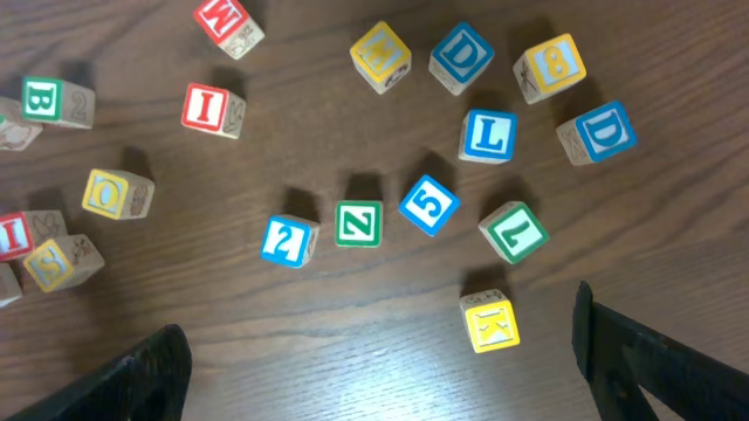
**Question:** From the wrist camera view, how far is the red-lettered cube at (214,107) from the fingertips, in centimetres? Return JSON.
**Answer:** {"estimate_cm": 22}

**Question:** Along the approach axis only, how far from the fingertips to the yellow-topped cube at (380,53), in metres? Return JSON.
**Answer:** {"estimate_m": 0.20}

